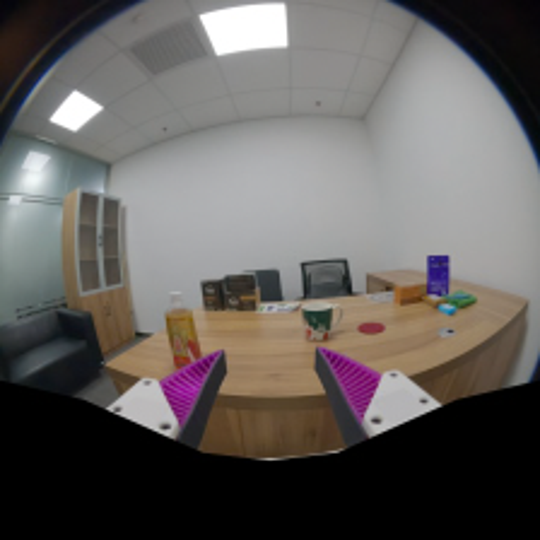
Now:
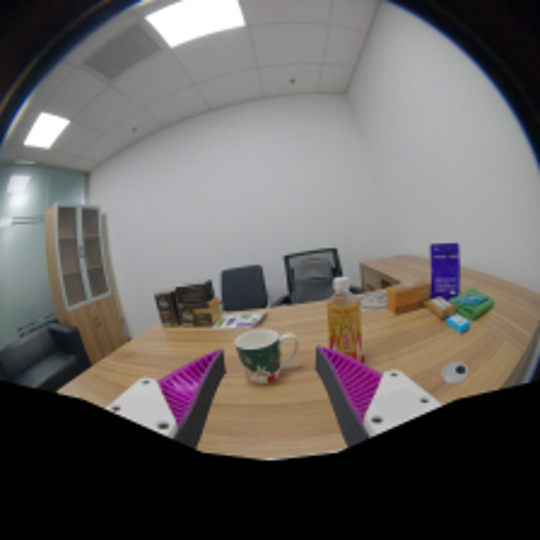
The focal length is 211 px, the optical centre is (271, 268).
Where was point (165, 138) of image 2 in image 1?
[193, 142]
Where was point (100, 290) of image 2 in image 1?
[113, 280]
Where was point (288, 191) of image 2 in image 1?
[305, 205]
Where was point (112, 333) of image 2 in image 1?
[120, 324]
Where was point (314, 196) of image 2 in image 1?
[328, 212]
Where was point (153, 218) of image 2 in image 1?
[176, 216]
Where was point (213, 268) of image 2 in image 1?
[231, 269]
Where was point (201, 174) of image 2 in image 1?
[227, 181]
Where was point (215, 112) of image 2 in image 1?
[243, 123]
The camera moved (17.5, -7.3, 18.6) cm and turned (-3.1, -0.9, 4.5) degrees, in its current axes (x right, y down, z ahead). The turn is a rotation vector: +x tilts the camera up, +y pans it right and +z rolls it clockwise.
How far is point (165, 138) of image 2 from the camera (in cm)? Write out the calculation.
In image 1: (193, 142)
Lens distortion: too large to triangulate
Depth ≈ 178.5 cm
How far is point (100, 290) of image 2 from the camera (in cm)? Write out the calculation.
In image 1: (113, 280)
Lens distortion: too large to triangulate
Depth ≈ 180.3 cm
